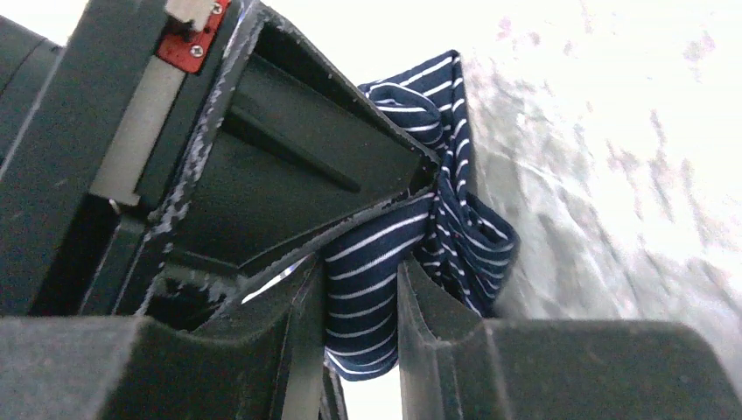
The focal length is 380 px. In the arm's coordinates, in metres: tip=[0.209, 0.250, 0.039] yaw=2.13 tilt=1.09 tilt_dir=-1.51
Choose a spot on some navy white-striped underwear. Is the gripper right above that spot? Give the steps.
Navy white-striped underwear: at (444, 227)
Going straight down, the gripper lands at: (427, 235)
Error right in the image ≈ 0.024 m
Error up in the image ≈ 0.018 m
Image right, in the arm's axes = (cos(yaw), sin(yaw)) = (cos(2.13), sin(2.13)) = (-0.531, 0.848)
Image up, in the arm's axes = (-sin(yaw), cos(yaw)) = (-0.848, -0.531)
Move = error right × image right + error up × image up = 0.024 × (-0.531, 0.848) + 0.018 × (-0.848, -0.531) = (-0.028, 0.011) m
Target = tip + move = (0.209, 0.250) + (-0.028, 0.011) = (0.181, 0.261) m
Length of the move = √((-0.028)² + 0.011²) = 0.030 m
Lined up (within 0.02 m)? 0.030 ≥ 0.02, so no
